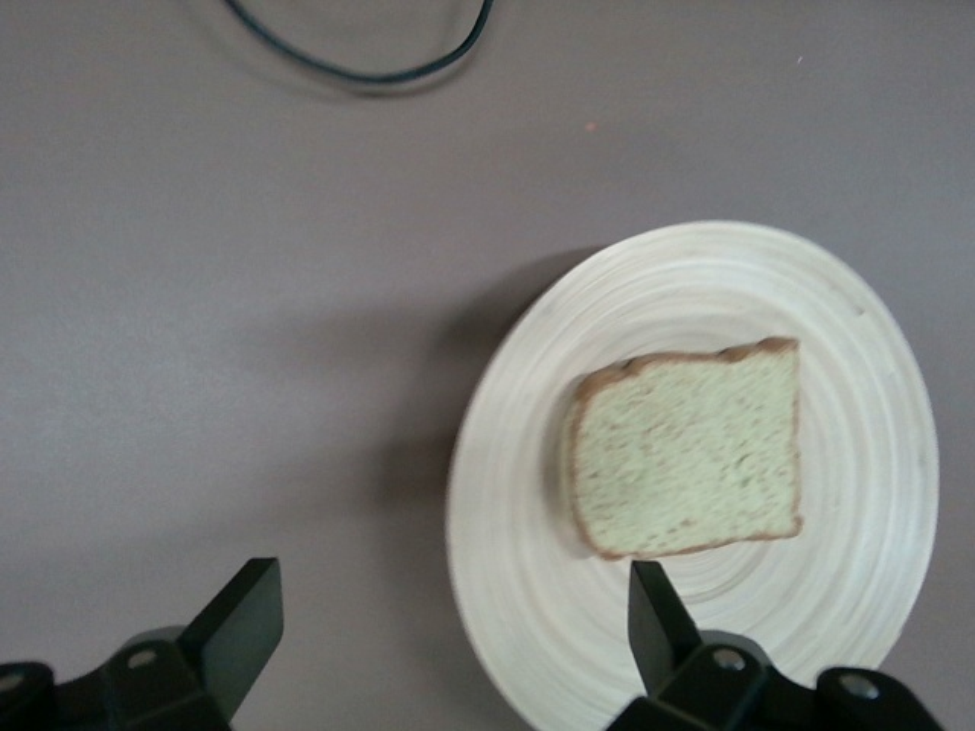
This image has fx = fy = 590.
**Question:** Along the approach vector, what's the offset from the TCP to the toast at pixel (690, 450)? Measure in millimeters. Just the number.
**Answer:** 161

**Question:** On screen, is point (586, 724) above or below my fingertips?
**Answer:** below

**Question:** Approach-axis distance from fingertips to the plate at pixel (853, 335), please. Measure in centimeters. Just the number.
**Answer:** 19.1

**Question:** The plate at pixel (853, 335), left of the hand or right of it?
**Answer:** right

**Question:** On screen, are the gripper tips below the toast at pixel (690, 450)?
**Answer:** yes

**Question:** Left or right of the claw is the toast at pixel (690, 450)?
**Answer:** right

